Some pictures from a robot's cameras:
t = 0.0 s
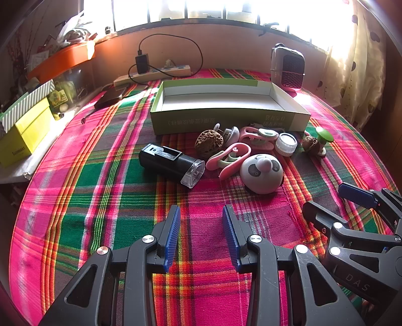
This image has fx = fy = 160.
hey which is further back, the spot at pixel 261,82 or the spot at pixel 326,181 I think the spot at pixel 261,82.
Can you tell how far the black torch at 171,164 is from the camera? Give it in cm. Its depth is about 13.9 centimetres.
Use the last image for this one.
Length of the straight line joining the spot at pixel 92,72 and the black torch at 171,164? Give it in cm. Around 61.7 centimetres.
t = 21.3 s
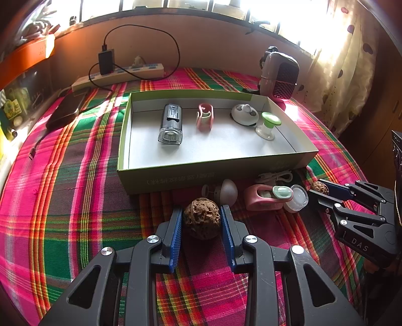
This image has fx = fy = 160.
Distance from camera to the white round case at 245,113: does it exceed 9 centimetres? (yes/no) Yes.
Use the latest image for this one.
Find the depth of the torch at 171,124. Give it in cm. 16.7 centimetres, roughly.
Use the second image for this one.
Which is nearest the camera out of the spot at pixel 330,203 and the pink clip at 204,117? The spot at pixel 330,203 is the nearer one.
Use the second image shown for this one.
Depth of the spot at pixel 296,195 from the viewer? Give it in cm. The camera is 13.7 centimetres from the spot at pixel 296,195.
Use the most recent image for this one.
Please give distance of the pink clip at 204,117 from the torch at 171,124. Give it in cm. Just about 5.5 centimetres.
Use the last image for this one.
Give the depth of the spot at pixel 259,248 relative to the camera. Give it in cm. It's about 6.9 centimetres away.
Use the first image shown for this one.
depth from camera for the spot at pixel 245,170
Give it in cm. That's 14.0 centimetres.
